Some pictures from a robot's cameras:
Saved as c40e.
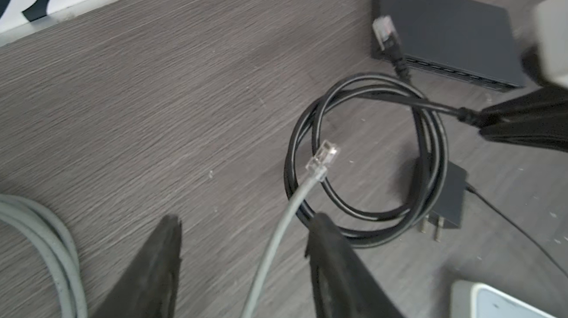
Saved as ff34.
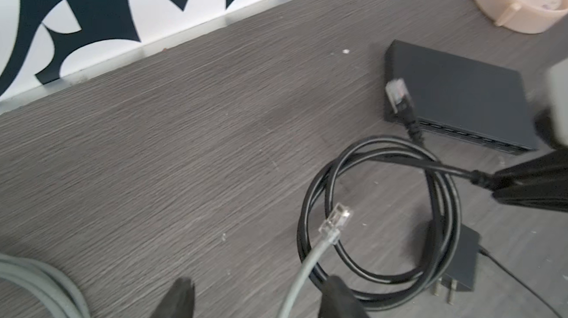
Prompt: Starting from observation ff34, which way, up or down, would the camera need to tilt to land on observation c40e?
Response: down

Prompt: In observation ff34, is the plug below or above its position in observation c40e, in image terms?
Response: below

